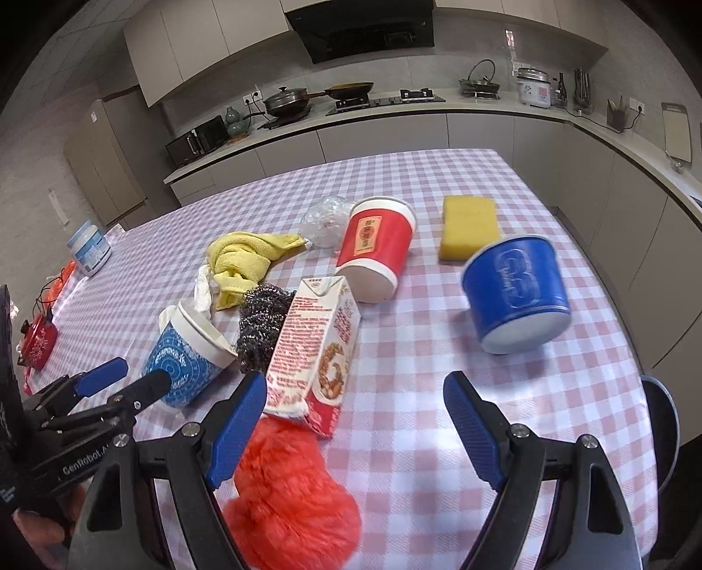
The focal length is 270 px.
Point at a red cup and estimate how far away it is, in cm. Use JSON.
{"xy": [384, 222], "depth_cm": 22.2}
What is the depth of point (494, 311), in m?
0.147
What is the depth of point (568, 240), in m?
0.240
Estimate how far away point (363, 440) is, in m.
0.165
